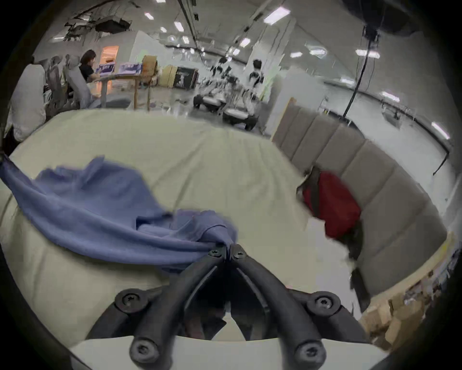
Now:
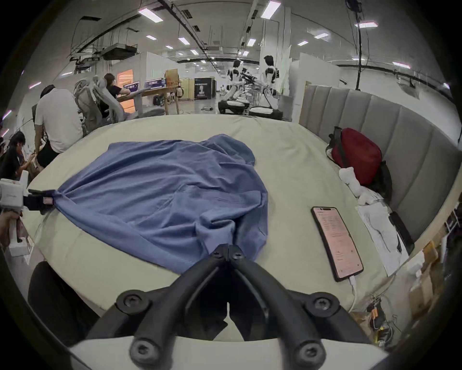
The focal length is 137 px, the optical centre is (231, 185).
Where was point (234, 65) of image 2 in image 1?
[220, 61]
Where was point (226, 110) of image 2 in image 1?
[200, 106]
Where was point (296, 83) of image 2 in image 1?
[279, 93]
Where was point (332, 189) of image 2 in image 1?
[295, 253]
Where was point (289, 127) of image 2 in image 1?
[260, 147]
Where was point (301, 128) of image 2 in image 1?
[273, 150]
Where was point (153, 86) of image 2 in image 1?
[127, 70]
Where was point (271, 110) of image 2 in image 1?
[246, 114]
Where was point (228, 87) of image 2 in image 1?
[208, 83]
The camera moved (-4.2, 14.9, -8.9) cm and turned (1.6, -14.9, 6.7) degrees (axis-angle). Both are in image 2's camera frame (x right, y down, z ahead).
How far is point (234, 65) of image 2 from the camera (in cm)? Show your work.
Same point in image 1: (220, 61)
Lens distortion: too large to triangulate
Depth by eye ≈ 264.5 cm
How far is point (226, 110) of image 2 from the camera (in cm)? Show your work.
Same point in image 1: (200, 106)
Lens distortion: too large to triangulate
Depth by eye ≈ 328.8 cm
